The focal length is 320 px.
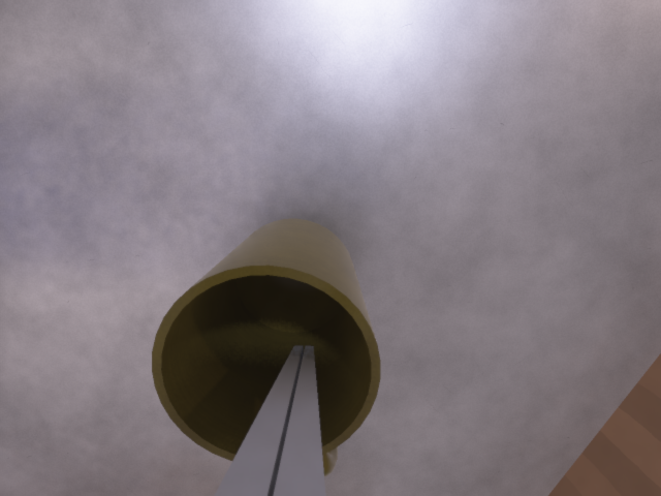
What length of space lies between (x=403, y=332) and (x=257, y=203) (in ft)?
0.387

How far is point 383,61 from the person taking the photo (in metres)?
0.164

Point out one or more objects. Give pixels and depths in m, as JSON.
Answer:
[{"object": "mug", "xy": [259, 333], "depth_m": 0.182}]

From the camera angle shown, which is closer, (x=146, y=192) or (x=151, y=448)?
(x=146, y=192)

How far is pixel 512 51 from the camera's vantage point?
0.538ft

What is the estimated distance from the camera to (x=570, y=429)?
8.67 inches

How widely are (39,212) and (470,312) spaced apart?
10.10 inches

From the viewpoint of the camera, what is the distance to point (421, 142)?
0.174 meters

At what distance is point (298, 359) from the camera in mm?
114

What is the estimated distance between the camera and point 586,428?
8.67 inches

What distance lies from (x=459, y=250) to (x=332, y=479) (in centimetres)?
18.3

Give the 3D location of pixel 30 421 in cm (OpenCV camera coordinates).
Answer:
(-19.7, 11.4, 21.1)

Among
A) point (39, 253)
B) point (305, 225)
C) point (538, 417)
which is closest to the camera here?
point (305, 225)

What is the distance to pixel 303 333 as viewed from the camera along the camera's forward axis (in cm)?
19.3

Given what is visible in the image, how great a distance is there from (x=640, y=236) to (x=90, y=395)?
35.3 cm

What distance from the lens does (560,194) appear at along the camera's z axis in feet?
0.597

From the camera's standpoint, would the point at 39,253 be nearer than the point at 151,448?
Yes

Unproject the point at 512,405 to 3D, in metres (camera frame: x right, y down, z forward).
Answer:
(0.122, 0.105, 0.215)
